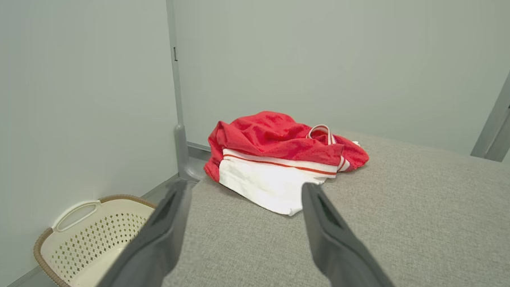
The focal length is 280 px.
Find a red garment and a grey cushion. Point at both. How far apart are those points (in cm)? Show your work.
Red garment: at (264, 135), depth: about 40.1 cm
Grey cushion: at (477, 231), depth: about 29.0 cm
Offset in the image plane: about 25.1 cm
Depth offset = 40.1 - 29.0 = 11.1 cm
Distance = sqrt(offset in the image plane^2 + depth offset^2) = sqrt(25.1^2 + 11.1^2) = 27.4 cm
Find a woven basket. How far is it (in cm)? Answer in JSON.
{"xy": [78, 248], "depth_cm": 63.3}
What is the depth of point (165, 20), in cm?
68.6
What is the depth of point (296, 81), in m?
0.828
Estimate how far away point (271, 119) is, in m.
0.458
